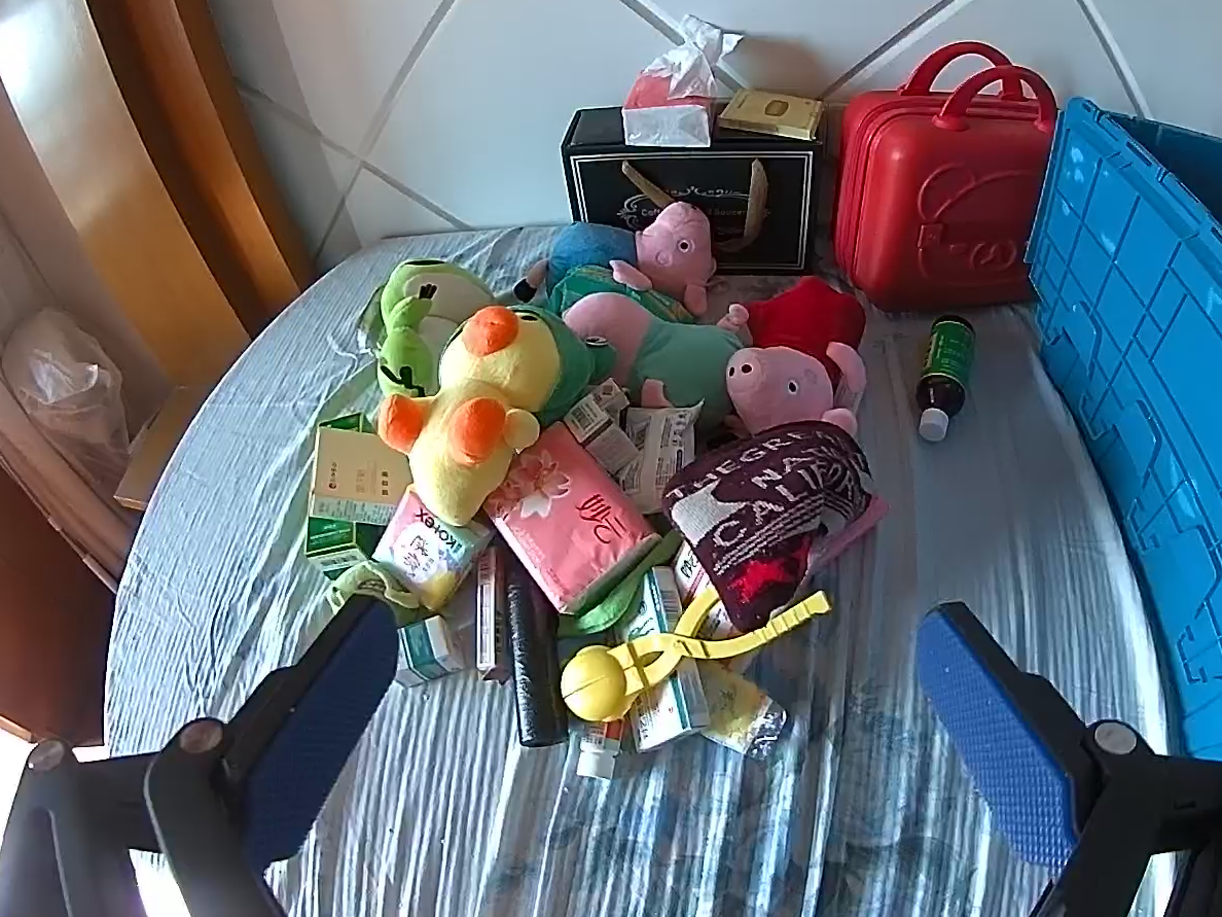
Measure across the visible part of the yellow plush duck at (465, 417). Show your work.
True size ~ 16.2 cm
Edge pixels: (412, 474), (558, 320)
Size in pixels = sqrt((558 - 412)**2 + (474 - 320)**2) = 212 px
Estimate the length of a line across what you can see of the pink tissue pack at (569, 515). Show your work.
True size ~ 8.9 cm
Edge pixels: (520, 559), (612, 479)
Size in pixels = sqrt((612 - 520)**2 + (559 - 479)**2) = 122 px
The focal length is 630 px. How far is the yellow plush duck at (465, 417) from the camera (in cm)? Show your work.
Depth = focal length * true size / size in pixels = 630 * 16.2 / 212 = 48.1 cm
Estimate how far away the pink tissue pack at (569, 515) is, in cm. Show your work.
Depth = focal length * true size / size in pixels = 630 * 8.9 / 122 = 46.0 cm
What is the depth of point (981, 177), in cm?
52.6
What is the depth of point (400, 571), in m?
0.474
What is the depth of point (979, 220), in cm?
56.4
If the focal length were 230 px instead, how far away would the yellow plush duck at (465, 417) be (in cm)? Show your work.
Depth = focal length * true size / size in pixels = 230 * 16.2 / 212 = 17.6 cm
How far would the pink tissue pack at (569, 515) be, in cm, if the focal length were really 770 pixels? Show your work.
Depth = focal length * true size / size in pixels = 770 * 8.9 / 122 = 56.2 cm
